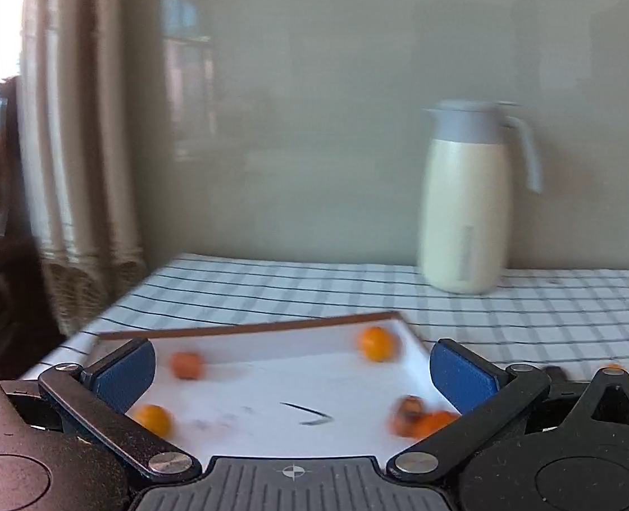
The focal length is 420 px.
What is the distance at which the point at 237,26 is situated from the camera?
622mm

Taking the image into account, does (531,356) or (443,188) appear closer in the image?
(531,356)

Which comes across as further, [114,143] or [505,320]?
[114,143]

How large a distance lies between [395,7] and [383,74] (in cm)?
11.6

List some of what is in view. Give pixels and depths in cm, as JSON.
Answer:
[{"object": "grey lid", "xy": [468, 124], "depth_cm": 50.8}, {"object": "curtain", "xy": [81, 77], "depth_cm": 58.7}]

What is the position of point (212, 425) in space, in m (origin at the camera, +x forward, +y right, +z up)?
(0.337, -0.087, -0.148)

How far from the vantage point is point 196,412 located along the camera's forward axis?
0.35 meters

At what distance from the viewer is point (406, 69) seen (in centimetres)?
59.7

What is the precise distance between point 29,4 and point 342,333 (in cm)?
75.0

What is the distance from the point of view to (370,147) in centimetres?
64.9

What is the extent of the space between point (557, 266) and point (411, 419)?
1.604ft

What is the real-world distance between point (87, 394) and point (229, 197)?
2.166ft

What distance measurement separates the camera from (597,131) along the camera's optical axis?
1.841 ft

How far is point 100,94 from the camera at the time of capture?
0.61 m

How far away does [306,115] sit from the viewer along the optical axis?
65.1 centimetres

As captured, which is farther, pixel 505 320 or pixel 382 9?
pixel 382 9

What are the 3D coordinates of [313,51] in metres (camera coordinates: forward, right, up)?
(0.615, 0.001, 0.324)

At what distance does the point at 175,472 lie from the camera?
59 mm
